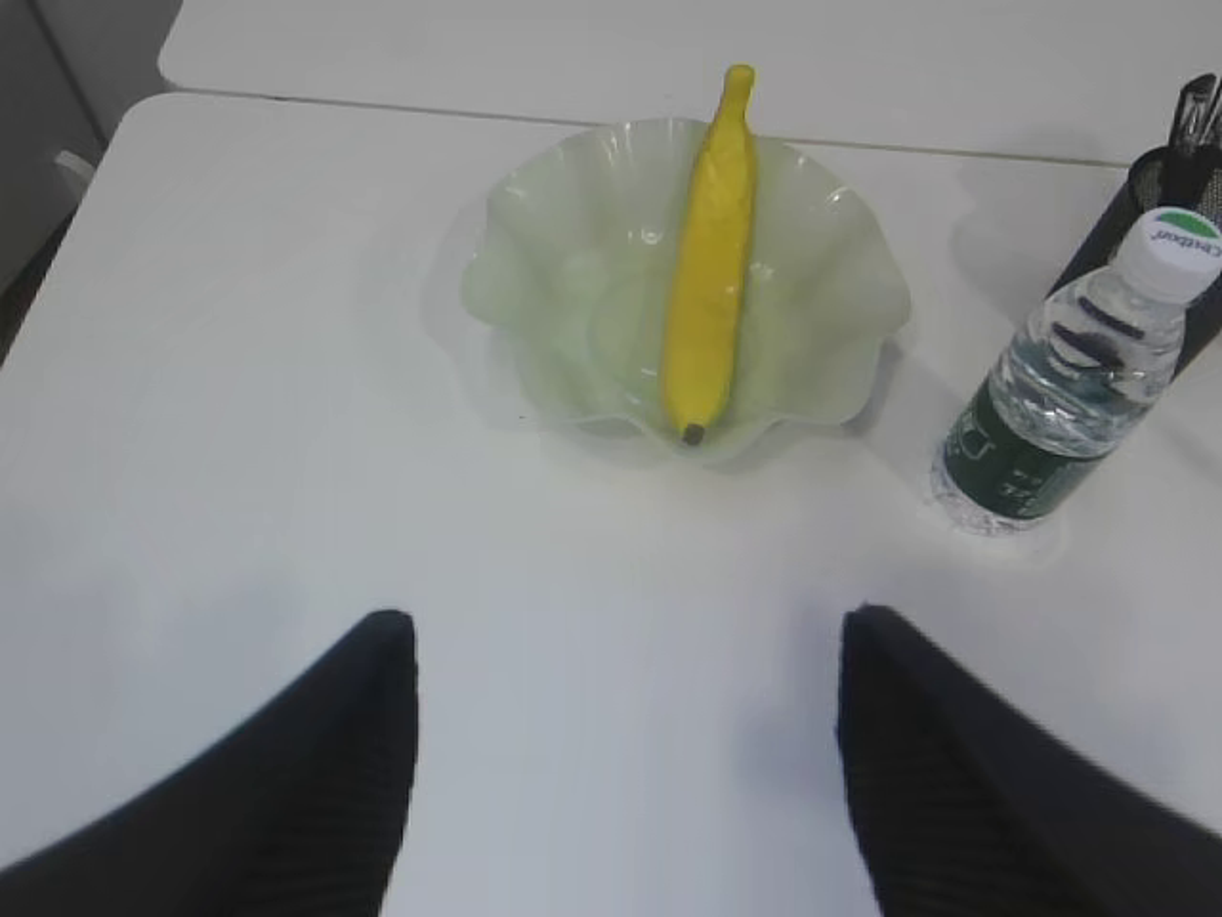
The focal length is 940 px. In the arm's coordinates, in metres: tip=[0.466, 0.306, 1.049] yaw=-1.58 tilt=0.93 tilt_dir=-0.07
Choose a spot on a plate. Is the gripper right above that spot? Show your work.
Plate: at (552, 287)
Where the gripper would land: (547, 907)
Error right in the image ≈ -0.013 m
Error up in the image ≈ 0.295 m
Image right, in the arm's axes = (cos(yaw), sin(yaw)) = (cos(-1.58), sin(-1.58)) = (-0.009, -1.000)
Image up, in the arm's axes = (-sin(yaw), cos(yaw)) = (1.000, -0.009)
Move = error right * image right + error up * image up = -0.013 * (-0.009, -1.000) + 0.295 * (1.000, -0.009) = (0.295, 0.010) m
Goal = tip + move = (0.466, 0.306) + (0.295, 0.010) = (0.761, 0.316) m
Length of the move = sqrt(0.295^2 + 0.010^2) = 0.295 m
Lined up (within 0.02 m)? 0.295 >= 0.02, so no
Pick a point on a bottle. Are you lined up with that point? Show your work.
Bottle: at (1058, 384)
Where the gripper would land: (547, 907)
Error right in the image ≈ 0.185 m
Error up in the image ≈ 0.175 m
Image right, in the arm's axes = (cos(yaw), sin(yaw)) = (cos(-1.58), sin(-1.58)) = (-0.009, -1.000)
Image up, in the arm's axes = (-sin(yaw), cos(yaw)) = (1.000, -0.009)
Move = error right * image right + error up * image up = 0.185 * (-0.009, -1.000) + 0.175 * (1.000, -0.009) = (0.173, -0.187) m
Goal = tip + move = (0.466, 0.306) + (0.173, -0.187) = (0.639, 0.119) m
Length of the move = sqrt(0.173^2 + (-0.187)^2) = 0.255 m
Lined up (within 0.02 m)? 0.255 >= 0.02, so no
